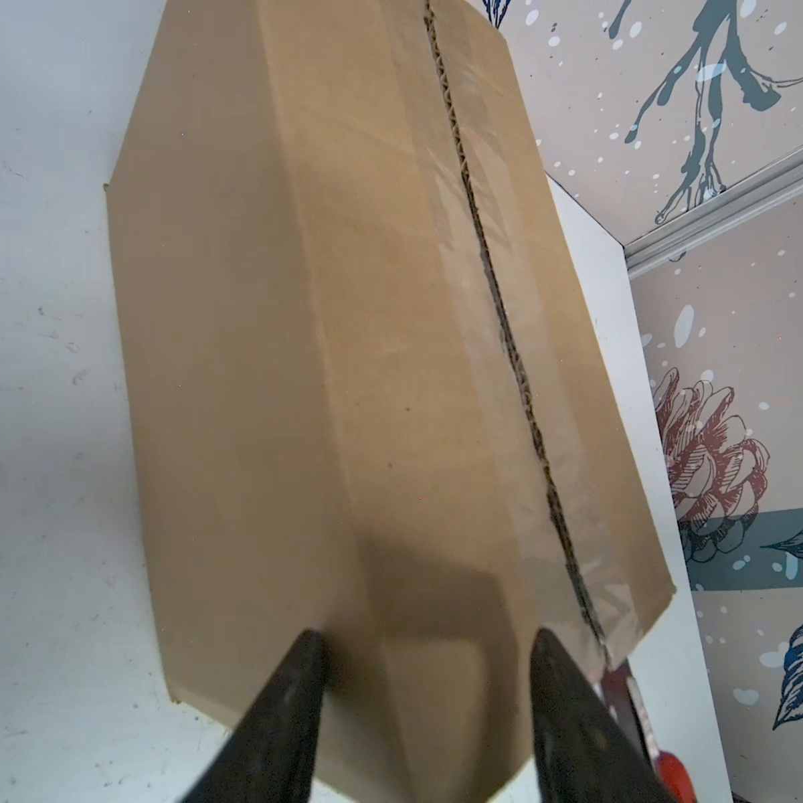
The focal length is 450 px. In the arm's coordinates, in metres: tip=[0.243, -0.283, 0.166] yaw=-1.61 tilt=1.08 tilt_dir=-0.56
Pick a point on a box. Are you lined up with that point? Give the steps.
Box: at (381, 444)
Where the gripper would land if lowered vertically: (422, 652)
Gap right in the image ≈ -0.021 m
Gap up in the image ≈ 0.035 m
Image right, in the arm's axes = (cos(yaw), sin(yaw)) = (cos(-1.61), sin(-1.61)) = (-0.039, -0.999)
Image up, in the arm's axes = (-sin(yaw), cos(yaw)) = (0.999, -0.039)
Move = gap right · image right + gap up · image up = -0.021 · (-0.039, -0.999) + 0.035 · (0.999, -0.039) = (0.036, 0.020) m
Target = tip + move = (0.243, -0.283) + (0.036, 0.020) = (0.279, -0.263) m
Length of the move = √(0.036² + 0.020²) = 0.041 m
Lined up (within 0.02 m)? 0.041 ≥ 0.02, so no
